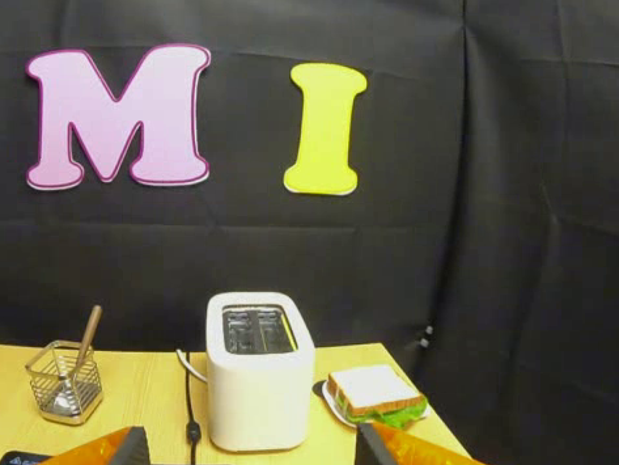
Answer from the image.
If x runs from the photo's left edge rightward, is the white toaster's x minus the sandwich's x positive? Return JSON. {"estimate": "no"}
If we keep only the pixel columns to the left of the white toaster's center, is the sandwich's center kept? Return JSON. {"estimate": "no"}
